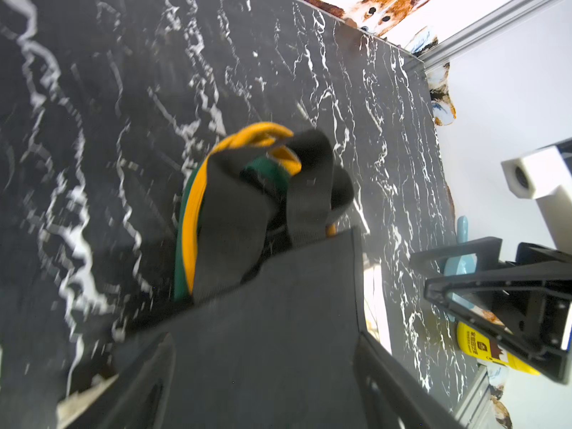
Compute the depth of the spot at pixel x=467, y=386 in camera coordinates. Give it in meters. approximately 0.564 m
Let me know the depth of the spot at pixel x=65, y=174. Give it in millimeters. approximately 163 mm
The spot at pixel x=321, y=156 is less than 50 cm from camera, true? yep
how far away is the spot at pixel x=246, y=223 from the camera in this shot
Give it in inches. approximately 7.3 in
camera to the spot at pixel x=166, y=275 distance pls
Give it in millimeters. approximately 201 mm
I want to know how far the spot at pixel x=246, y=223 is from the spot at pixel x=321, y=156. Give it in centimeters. approximately 9.4 cm
